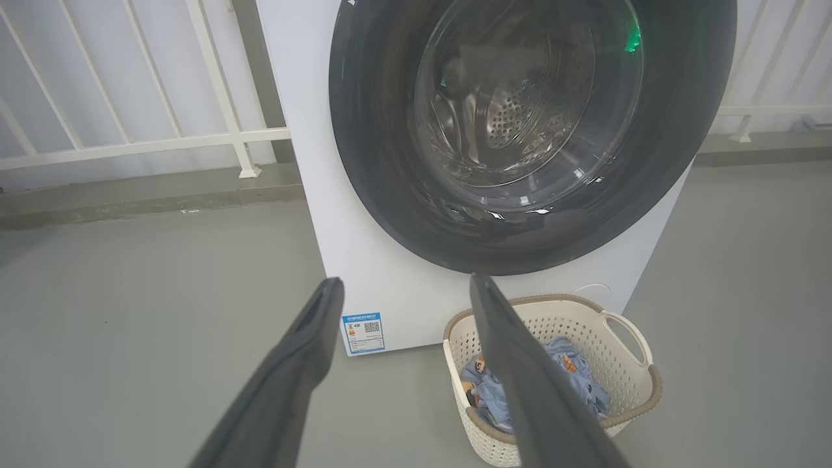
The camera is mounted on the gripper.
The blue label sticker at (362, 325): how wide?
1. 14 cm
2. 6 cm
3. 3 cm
2. 6 cm

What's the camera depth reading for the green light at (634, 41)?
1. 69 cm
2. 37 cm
2. 37 cm

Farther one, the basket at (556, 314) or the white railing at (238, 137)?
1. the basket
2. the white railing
2. the white railing

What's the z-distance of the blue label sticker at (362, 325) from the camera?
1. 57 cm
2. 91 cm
1. 57 cm

